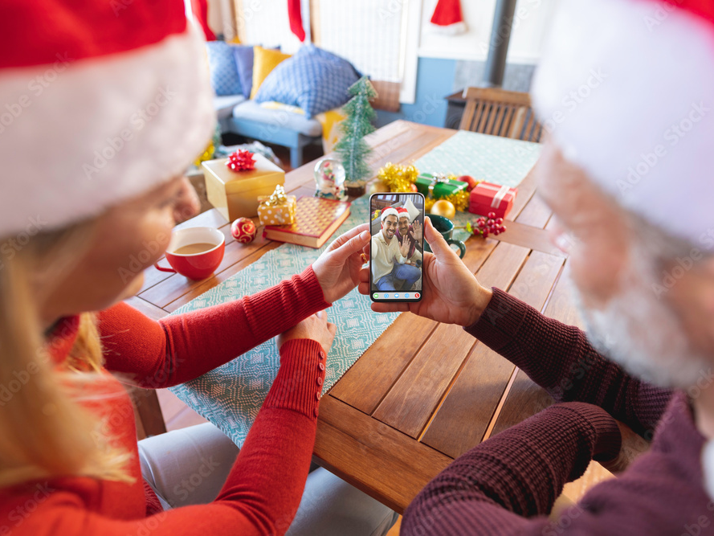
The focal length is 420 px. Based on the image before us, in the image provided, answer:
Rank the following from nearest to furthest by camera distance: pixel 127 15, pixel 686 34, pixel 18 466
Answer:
pixel 686 34 → pixel 127 15 → pixel 18 466

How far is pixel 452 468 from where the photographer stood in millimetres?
487

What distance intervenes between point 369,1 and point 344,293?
348cm

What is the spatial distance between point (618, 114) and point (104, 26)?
0.37 m

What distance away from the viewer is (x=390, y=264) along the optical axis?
0.76 m

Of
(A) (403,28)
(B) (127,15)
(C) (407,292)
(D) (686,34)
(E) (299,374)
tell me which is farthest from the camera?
(A) (403,28)

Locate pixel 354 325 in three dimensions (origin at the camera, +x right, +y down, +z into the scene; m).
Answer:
(-0.01, 0.11, 0.78)

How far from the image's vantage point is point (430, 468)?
541 millimetres

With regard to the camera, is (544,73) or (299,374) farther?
(299,374)

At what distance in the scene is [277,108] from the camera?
11.0ft

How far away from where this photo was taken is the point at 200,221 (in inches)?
45.0

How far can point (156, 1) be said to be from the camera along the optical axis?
13.4 inches

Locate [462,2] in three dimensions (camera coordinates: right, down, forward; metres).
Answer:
(0.77, -1.94, 3.09)

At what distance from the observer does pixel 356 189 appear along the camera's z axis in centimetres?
126

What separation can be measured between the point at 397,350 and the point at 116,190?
52 cm

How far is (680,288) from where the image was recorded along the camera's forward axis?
0.31 metres

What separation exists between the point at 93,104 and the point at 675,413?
54 centimetres

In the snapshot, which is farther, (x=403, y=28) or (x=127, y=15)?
(x=403, y=28)

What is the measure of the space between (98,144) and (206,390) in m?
0.47

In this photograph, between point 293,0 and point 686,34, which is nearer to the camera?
point 686,34

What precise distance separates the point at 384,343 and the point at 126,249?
0.46m

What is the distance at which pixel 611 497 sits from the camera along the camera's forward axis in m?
0.37

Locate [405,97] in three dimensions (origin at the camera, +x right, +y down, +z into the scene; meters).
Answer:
(0.43, -1.49, 3.69)
